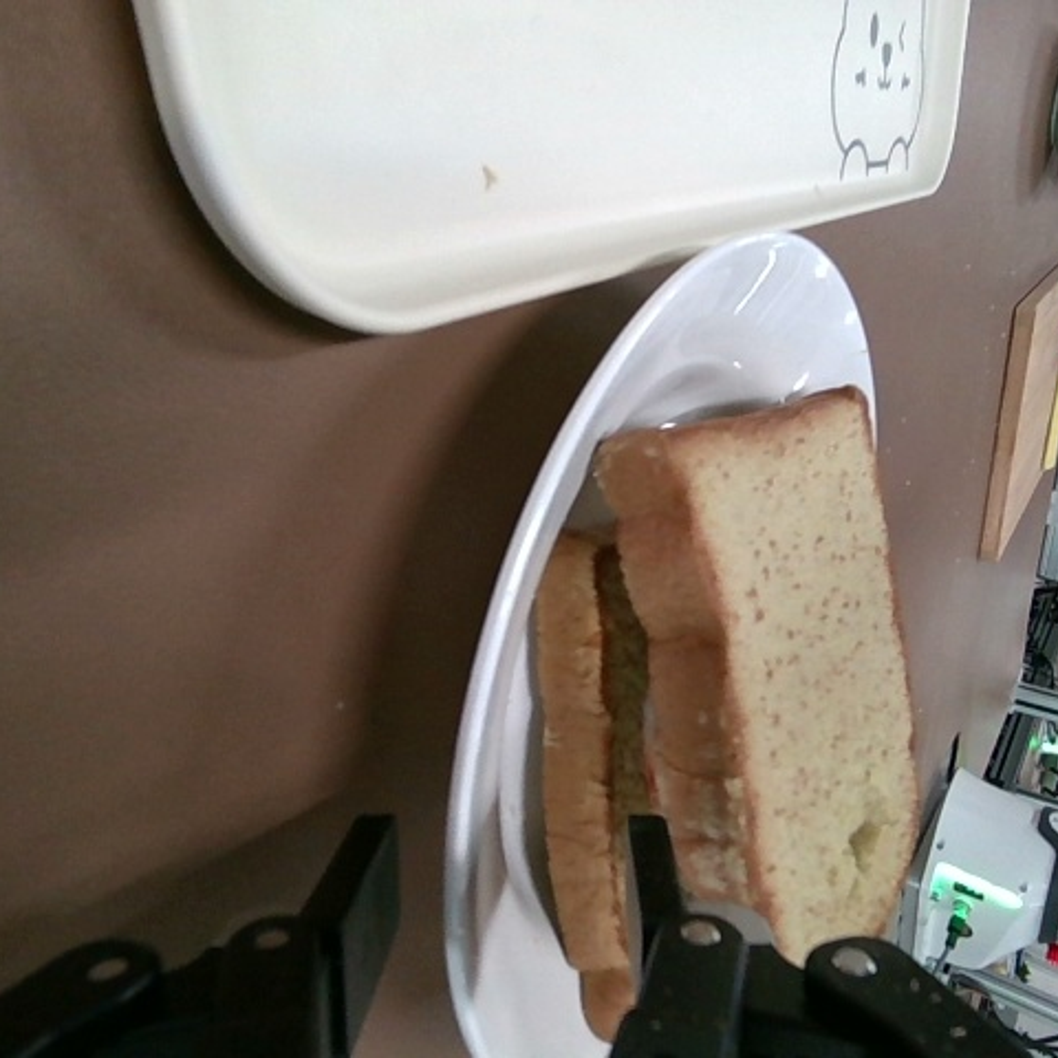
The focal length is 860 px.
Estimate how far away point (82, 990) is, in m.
0.10
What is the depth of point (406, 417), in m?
0.15
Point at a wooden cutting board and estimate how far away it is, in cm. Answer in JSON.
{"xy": [1026, 408], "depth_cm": 74.1}
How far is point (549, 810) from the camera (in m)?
0.19
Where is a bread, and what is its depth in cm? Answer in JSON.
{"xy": [589, 640], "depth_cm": 18.1}
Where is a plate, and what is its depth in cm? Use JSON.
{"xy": [757, 325], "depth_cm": 21.6}
